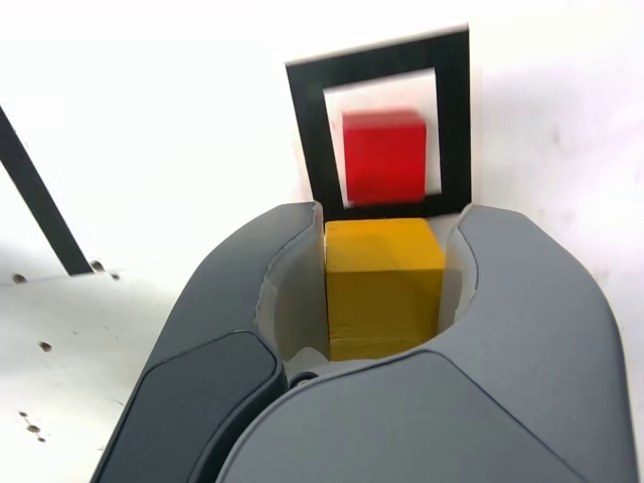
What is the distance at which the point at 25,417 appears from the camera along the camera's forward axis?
368mm

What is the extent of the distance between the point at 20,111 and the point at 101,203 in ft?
0.223

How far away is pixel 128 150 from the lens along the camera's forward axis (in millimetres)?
240

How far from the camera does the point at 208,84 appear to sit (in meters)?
0.220

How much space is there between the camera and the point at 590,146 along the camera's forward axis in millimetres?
226

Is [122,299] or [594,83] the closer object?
[594,83]

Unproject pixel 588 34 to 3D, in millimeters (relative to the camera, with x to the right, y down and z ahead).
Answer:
(138, -106, 200)

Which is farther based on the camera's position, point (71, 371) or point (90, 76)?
point (71, 371)

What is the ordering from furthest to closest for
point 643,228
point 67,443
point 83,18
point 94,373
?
point 67,443, point 94,373, point 643,228, point 83,18

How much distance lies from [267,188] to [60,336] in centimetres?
22.0

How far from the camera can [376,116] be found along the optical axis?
0.216 metres

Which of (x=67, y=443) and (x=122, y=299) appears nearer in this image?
(x=122, y=299)

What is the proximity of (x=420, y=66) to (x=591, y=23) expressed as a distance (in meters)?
0.086

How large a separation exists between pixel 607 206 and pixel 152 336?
13.19 inches

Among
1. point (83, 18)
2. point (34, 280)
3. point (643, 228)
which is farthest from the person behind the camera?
point (34, 280)

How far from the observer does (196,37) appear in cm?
20.9

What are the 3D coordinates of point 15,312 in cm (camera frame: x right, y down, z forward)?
(-23.9, 5.5, 30.7)

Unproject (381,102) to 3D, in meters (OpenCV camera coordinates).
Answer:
(0.035, -0.079, 0.220)

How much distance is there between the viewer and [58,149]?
242 millimetres

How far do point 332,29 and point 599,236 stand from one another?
21.1cm

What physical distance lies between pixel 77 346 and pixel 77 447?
14.1 centimetres

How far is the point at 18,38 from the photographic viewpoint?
21.4cm

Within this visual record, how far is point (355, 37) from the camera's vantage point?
205 millimetres
